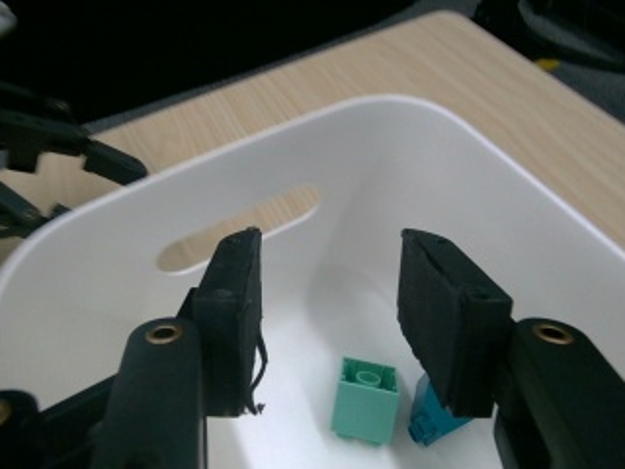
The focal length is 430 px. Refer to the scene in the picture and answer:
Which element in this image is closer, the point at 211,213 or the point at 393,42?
the point at 211,213

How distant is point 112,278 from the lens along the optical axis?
175mm

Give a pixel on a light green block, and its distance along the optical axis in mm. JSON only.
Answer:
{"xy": [364, 399], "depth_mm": 217}

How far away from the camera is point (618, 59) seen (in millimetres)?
1415

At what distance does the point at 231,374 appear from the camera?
74 millimetres

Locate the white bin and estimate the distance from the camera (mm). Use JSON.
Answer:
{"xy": [506, 184], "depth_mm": 158}

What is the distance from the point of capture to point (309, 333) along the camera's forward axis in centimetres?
27.4

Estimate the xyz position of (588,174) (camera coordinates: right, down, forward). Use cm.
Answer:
(21.8, -4.7, 34.3)

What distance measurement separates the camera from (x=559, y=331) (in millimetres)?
70

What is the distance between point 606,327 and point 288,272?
5.92 inches

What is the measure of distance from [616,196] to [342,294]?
226 mm

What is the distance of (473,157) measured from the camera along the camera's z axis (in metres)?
0.167

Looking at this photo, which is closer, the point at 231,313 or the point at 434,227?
the point at 231,313

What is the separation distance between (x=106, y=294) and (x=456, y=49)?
1.365 ft

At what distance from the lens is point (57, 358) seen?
15.1cm

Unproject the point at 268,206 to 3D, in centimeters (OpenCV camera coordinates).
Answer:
(-3.5, -2.2, 33.5)

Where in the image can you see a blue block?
(434, 417)

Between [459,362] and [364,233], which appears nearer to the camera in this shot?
[459,362]

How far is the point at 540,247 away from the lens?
0.157m

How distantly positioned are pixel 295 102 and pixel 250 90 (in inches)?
1.94
